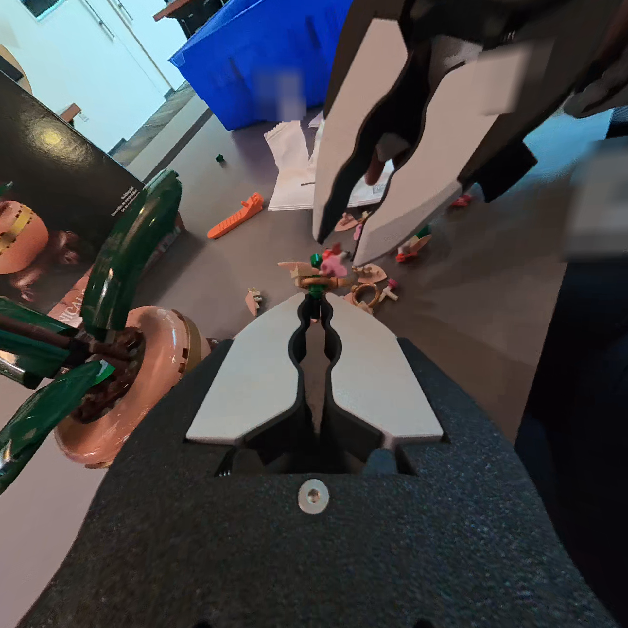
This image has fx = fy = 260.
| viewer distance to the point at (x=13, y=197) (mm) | 220 |
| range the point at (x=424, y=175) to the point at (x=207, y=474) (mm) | 123 |
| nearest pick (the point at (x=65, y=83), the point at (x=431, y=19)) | point at (x=431, y=19) |
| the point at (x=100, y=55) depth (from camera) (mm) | 3321 |
